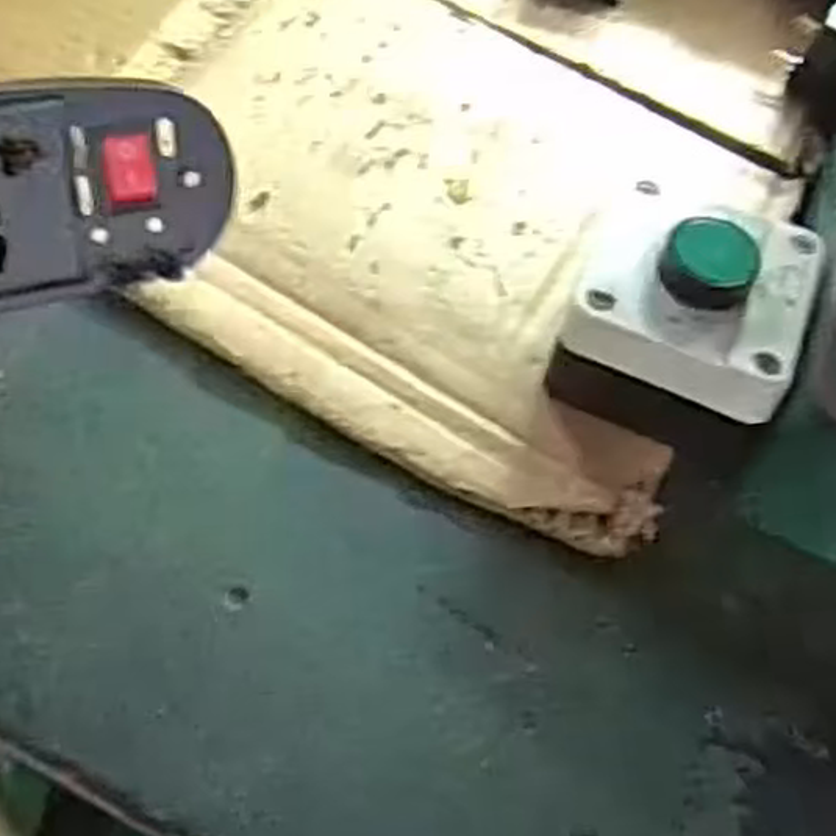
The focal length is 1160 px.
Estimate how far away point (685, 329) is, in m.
0.349
